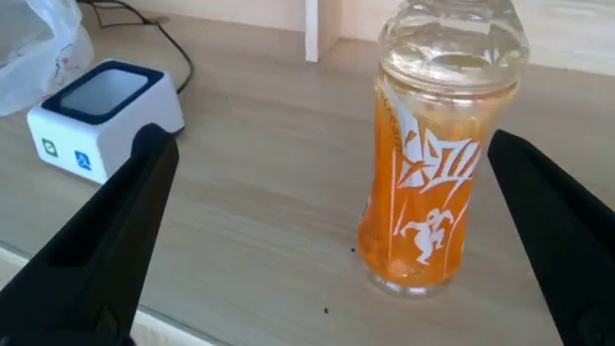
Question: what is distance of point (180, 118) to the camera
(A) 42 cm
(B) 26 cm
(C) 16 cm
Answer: A

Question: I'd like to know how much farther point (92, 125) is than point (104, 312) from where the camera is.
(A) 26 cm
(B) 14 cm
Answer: A

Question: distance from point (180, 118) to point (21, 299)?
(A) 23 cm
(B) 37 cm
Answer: B

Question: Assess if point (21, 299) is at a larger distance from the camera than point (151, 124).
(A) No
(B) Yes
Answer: A

